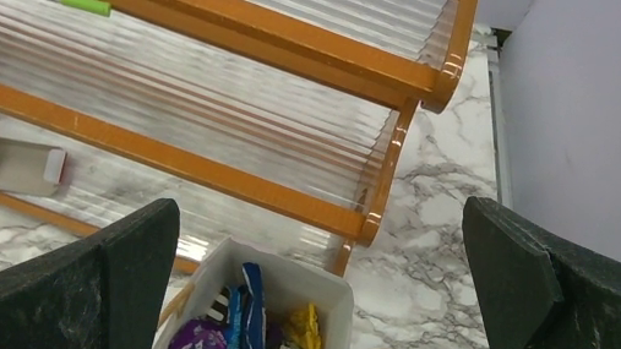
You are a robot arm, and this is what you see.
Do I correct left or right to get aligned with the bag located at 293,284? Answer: Left.
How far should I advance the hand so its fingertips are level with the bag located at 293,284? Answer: Roughly 6.1 cm.
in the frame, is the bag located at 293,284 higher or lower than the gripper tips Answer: Lower.
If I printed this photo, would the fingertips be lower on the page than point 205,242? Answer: No.
